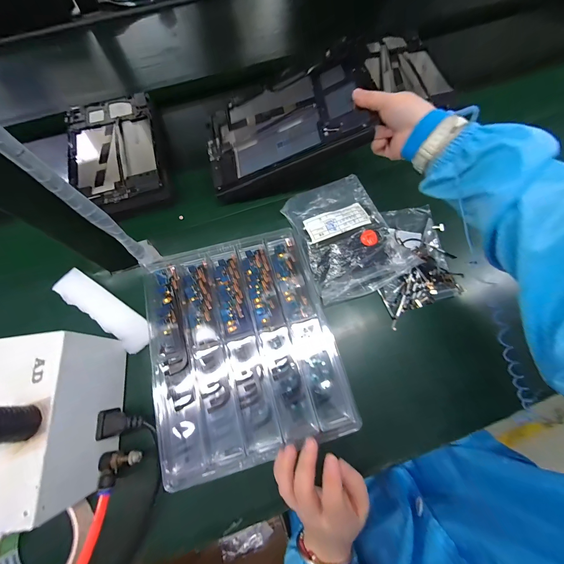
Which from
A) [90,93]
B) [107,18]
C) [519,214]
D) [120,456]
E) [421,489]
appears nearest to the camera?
[519,214]

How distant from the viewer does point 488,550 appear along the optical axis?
200mm

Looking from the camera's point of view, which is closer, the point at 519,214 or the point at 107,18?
the point at 519,214

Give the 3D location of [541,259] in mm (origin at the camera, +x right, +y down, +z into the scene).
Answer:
(228, -20, 223)

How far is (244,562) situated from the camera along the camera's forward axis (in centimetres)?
74.2

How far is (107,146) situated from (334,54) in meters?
0.403

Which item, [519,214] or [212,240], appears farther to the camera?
[212,240]

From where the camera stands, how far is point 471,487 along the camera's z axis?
0.883ft

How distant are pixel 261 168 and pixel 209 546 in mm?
978

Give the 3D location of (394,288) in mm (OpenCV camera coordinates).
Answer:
(159, 9, 360)

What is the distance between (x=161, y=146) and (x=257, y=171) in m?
0.201

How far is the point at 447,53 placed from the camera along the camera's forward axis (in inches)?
43.01

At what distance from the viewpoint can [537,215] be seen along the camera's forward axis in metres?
0.222

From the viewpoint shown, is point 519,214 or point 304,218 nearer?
point 519,214

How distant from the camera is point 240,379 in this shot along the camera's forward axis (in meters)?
0.306

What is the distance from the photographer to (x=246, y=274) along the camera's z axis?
356 millimetres

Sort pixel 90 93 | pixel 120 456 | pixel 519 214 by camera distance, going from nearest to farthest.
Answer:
pixel 519 214 < pixel 120 456 < pixel 90 93

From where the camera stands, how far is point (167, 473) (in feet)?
0.883

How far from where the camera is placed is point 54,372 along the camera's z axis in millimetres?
237

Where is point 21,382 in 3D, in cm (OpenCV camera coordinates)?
(-24.1, 9.3, 23.6)

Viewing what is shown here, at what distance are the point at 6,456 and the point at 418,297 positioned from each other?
0.465 meters

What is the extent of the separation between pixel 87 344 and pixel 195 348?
0.113 meters

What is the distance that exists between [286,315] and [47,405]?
248mm
